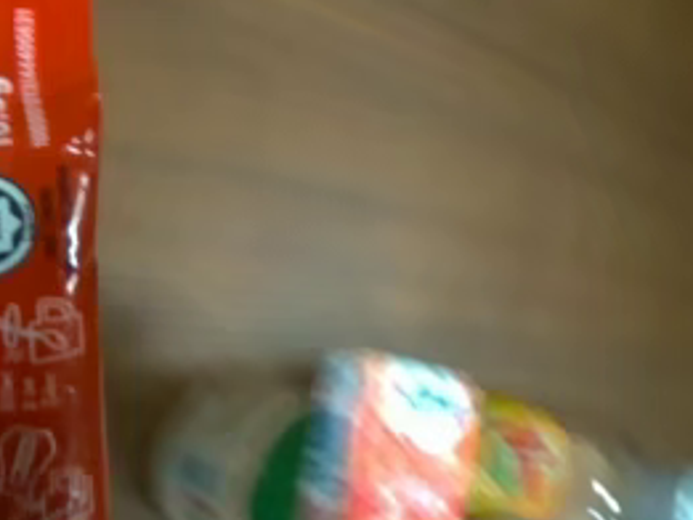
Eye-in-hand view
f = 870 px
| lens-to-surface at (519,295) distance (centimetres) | 49.3 |
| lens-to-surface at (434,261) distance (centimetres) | 44.3 |
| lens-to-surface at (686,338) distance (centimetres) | 64.2 |
